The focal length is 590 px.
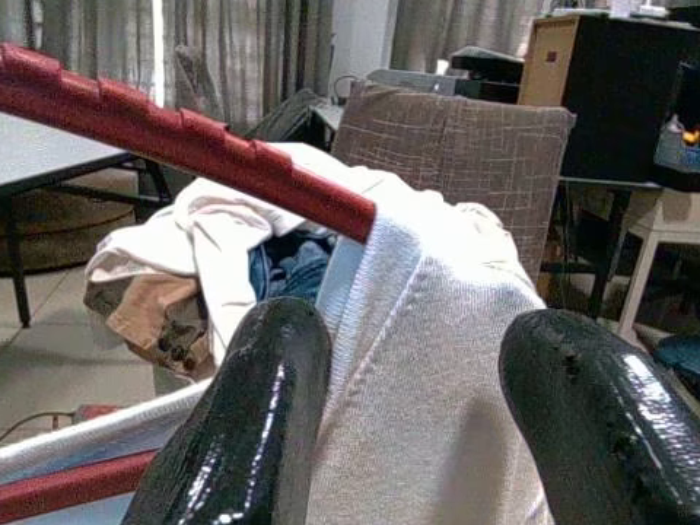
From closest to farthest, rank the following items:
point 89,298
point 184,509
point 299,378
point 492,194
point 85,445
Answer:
1. point 184,509
2. point 299,378
3. point 85,445
4. point 89,298
5. point 492,194

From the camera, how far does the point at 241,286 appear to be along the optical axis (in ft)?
1.592

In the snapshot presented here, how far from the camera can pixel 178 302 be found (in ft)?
1.656

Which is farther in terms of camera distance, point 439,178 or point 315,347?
point 439,178

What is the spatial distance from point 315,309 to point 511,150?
797mm

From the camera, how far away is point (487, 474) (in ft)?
0.374

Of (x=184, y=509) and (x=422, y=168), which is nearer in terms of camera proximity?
(x=184, y=509)

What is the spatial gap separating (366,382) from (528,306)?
3.6cm

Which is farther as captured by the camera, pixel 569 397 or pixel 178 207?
pixel 178 207

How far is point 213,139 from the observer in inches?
3.46

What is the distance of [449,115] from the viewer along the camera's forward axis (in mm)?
879

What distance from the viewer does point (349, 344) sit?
10.3 centimetres

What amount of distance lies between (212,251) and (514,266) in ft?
1.068

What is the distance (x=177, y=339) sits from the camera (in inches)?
19.64

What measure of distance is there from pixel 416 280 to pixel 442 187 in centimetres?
79.1

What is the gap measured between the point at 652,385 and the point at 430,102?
86.9 centimetres

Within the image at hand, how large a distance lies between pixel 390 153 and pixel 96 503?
2.724ft

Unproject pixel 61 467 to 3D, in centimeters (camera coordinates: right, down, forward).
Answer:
(-5.5, 3.9, 11.2)

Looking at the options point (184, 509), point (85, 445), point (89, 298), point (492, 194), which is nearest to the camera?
point (184, 509)

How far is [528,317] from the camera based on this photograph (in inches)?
3.86

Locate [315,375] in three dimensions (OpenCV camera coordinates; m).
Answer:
(-0.005, 0.018, 0.092)

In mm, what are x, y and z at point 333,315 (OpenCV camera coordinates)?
(-3, 9, 104)

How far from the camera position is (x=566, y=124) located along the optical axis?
0.829 metres
